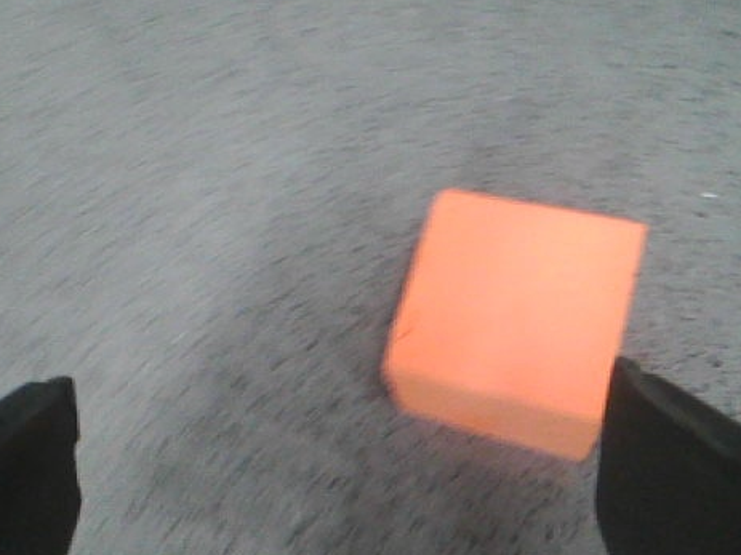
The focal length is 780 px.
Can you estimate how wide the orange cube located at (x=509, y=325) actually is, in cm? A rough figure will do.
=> 6 centimeters
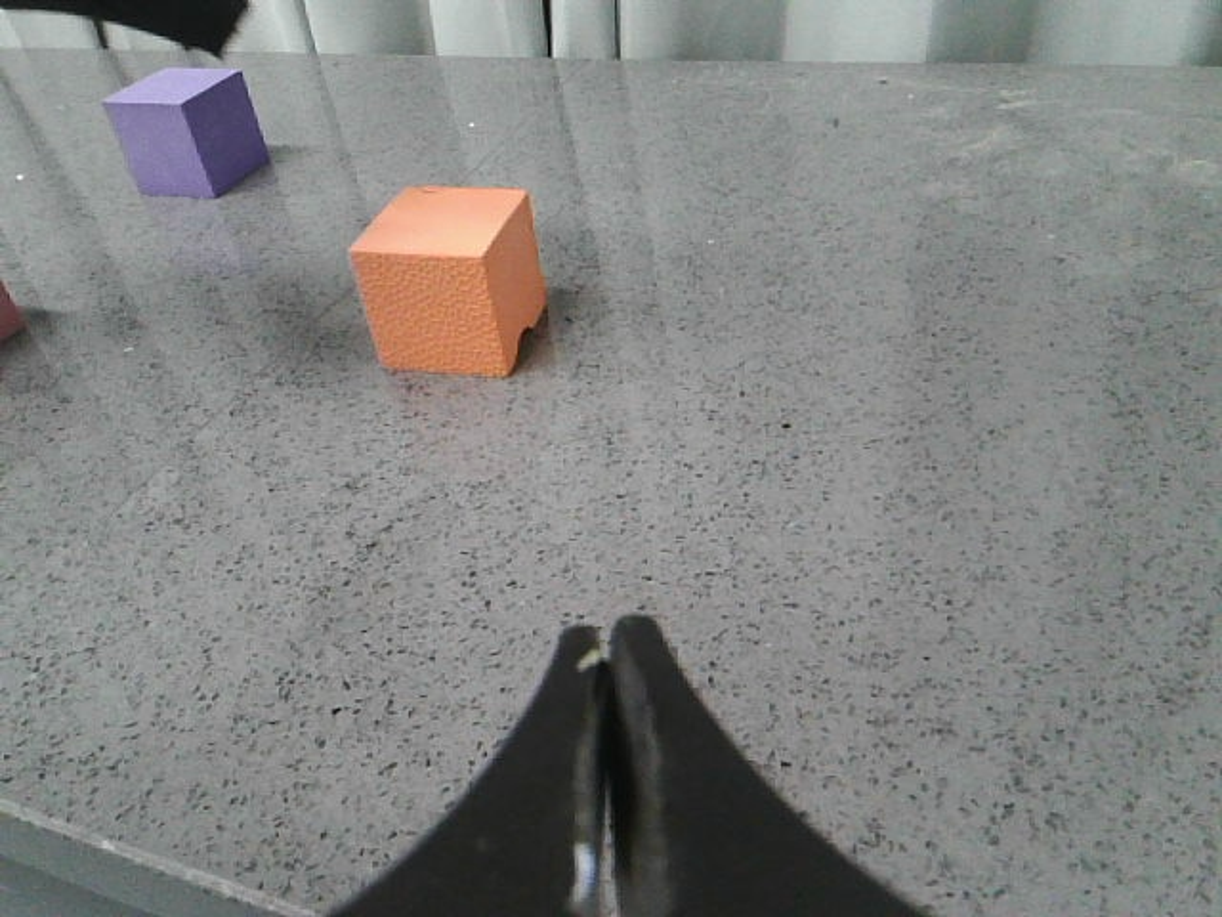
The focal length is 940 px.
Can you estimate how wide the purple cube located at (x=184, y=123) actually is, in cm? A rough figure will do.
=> 8 centimeters
